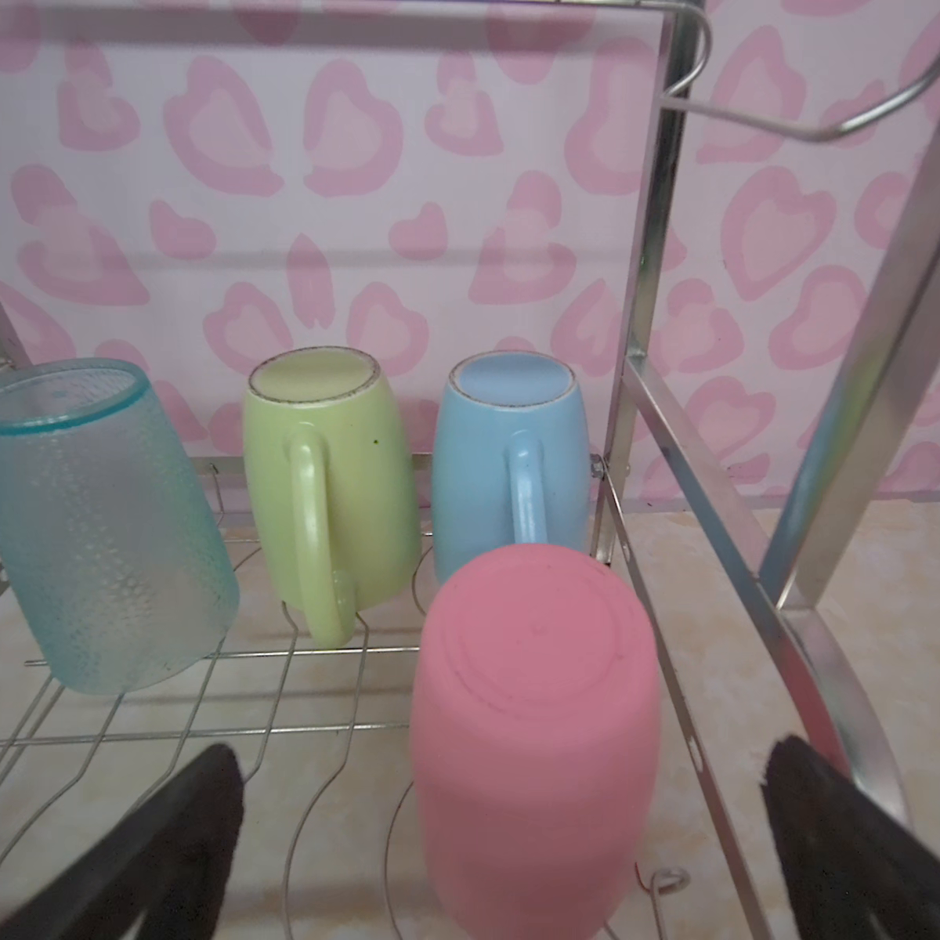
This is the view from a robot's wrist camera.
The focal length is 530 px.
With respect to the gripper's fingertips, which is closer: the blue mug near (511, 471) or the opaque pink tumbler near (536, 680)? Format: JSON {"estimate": "opaque pink tumbler"}
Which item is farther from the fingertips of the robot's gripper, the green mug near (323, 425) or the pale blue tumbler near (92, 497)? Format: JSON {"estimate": "pale blue tumbler"}
